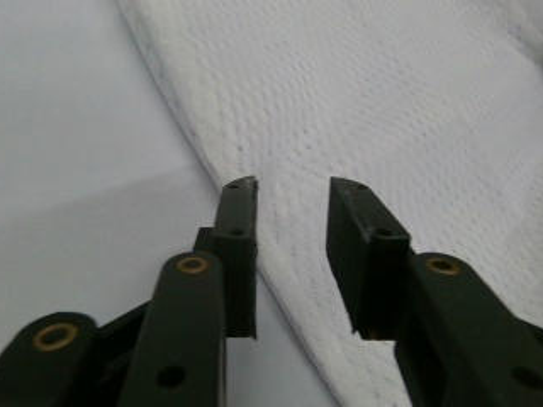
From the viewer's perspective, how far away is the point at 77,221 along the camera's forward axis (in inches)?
4.53

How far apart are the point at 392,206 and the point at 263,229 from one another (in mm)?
65

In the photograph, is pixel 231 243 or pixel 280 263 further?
pixel 280 263

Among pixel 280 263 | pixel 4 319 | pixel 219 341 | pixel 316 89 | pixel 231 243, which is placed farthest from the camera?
pixel 316 89

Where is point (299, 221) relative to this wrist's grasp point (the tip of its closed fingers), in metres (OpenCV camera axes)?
(0.005, 0.005, 0.028)

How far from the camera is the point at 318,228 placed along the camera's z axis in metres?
0.142

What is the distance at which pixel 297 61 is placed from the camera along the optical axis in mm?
180

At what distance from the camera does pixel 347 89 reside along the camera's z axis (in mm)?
185

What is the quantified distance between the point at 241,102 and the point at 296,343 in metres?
0.098

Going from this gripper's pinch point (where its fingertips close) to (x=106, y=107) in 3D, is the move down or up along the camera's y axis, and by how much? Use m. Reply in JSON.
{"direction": "up", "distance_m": 0.038}

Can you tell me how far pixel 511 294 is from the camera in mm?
174

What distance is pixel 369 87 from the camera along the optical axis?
192 millimetres

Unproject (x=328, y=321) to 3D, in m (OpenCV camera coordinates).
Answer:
(0.020, 0.042, 0.133)

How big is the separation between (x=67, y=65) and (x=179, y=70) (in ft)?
0.138

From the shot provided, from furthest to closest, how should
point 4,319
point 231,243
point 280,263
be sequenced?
point 280,263
point 4,319
point 231,243

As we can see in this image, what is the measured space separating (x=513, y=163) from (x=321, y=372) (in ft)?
0.552

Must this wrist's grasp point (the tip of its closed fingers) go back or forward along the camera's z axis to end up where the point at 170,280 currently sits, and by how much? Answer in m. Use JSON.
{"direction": "back", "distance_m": 0.045}

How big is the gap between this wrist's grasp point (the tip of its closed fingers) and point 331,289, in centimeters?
3.7

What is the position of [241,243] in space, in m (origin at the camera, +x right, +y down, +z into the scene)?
(-0.006, 0.008, 0.077)

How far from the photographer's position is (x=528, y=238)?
193 millimetres

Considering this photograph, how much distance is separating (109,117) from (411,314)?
0.118 metres

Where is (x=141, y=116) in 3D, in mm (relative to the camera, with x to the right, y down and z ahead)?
(-49, -33, 138)

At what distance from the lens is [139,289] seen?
114 millimetres

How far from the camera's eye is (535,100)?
0.249 m

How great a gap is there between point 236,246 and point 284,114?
99 mm

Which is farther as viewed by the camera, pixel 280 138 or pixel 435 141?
pixel 435 141

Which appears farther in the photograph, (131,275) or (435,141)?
(435,141)
